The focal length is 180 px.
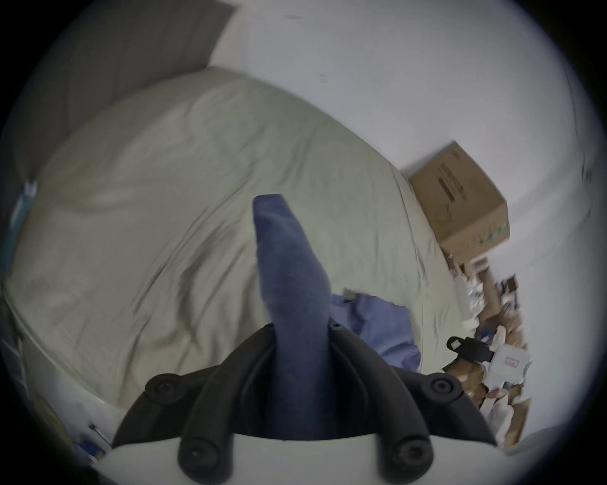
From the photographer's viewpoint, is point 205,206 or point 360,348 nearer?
point 360,348

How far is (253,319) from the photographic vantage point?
19.8 cm

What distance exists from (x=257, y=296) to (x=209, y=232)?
9.9cm

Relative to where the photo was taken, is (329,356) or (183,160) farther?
(183,160)

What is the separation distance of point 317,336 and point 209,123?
1.243ft

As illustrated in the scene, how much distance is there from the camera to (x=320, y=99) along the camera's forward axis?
76.8cm

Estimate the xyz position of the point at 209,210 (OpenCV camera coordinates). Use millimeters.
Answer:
(-124, -43, 214)

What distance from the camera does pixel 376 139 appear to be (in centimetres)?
93.2

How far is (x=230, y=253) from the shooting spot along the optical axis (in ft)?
0.70

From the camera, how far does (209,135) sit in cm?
25.4

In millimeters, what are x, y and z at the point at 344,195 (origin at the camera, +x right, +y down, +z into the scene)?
(107, -127, 461)

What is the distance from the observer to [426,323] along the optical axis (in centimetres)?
50.2

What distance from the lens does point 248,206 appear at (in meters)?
0.26

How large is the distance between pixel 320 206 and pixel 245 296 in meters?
0.24

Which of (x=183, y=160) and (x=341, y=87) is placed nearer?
(x=183, y=160)

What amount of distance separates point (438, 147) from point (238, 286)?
4.509ft

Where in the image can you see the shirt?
(378, 327)

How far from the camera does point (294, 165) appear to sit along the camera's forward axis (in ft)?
1.22
